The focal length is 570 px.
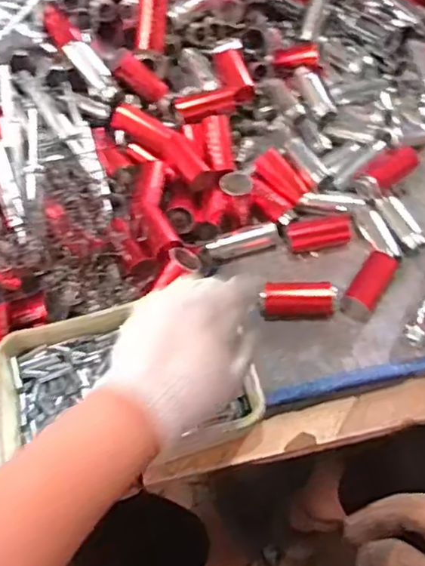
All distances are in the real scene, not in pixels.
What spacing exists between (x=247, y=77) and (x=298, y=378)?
0.340 m

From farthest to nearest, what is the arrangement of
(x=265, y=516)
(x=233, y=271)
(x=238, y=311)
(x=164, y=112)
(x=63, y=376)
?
(x=265, y=516)
(x=164, y=112)
(x=233, y=271)
(x=63, y=376)
(x=238, y=311)

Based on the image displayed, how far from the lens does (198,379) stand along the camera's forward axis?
0.372 metres

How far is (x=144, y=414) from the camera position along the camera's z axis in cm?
35.4

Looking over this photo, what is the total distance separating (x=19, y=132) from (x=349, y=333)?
1.230 ft

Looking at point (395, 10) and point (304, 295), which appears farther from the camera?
point (395, 10)

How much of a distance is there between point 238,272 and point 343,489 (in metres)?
0.410

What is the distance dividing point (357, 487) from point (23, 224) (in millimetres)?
553

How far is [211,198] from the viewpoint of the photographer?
59.5 cm

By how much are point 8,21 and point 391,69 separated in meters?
0.436

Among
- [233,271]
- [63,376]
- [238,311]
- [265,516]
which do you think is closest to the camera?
[238,311]

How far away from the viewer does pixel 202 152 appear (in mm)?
620

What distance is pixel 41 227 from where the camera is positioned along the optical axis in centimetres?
54.5

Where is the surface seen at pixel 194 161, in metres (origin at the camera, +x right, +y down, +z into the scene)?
(-0.018, -0.126, 0.586)

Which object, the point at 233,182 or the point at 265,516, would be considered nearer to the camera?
the point at 233,182

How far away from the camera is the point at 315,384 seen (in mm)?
486

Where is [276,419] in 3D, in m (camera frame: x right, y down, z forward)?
(0.055, 0.114, 0.495)

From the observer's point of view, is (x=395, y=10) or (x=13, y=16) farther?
(x=395, y=10)

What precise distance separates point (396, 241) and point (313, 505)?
506 millimetres

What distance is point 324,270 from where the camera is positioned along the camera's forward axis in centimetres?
56.0

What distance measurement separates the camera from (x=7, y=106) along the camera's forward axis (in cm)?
57.7

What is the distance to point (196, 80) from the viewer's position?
649 mm

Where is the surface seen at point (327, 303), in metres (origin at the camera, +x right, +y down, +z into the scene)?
(0.105, 0.018, 0.517)
